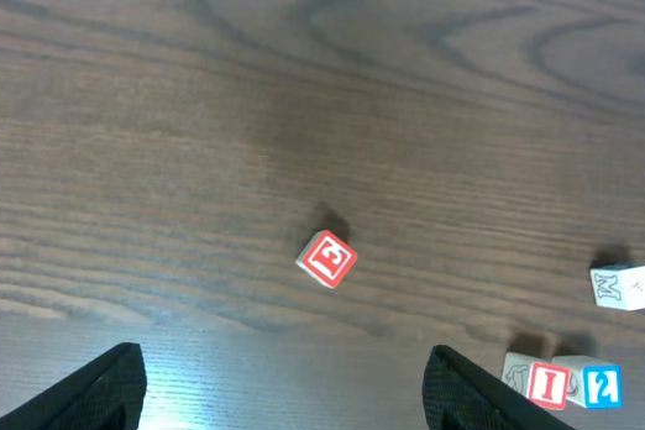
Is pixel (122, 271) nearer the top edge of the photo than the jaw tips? Yes
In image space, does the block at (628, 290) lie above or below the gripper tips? Above
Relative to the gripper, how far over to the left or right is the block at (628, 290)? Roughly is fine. 26 cm to the right
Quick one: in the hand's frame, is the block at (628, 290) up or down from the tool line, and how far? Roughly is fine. 11 cm down
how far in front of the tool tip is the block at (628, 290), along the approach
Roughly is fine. Roughly 18 cm
